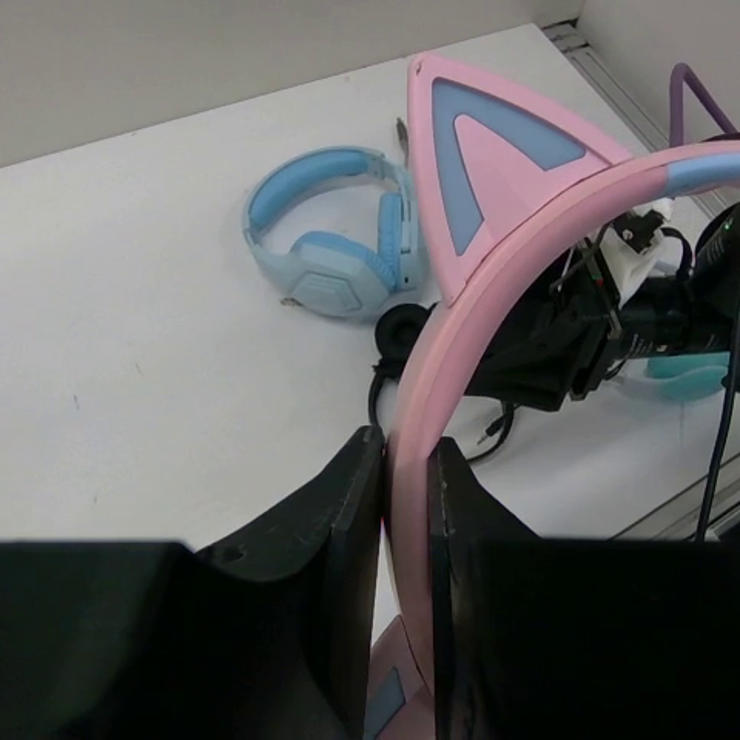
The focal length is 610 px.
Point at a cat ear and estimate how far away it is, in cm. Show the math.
Position in the image: (497, 150)
Edges: (410, 71), (528, 217)
Size in the image = √((528 - 410)² + (217 - 71)²) = 188 px
Physical size ≈ 3.9 cm
Distance = focal length × physical size / size in the image = 610 × 3.9 / 188 = 12.7 cm
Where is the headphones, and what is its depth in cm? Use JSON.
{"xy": [329, 273], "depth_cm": 58.9}
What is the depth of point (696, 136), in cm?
88.5
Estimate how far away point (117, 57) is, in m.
0.660
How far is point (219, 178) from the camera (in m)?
0.729
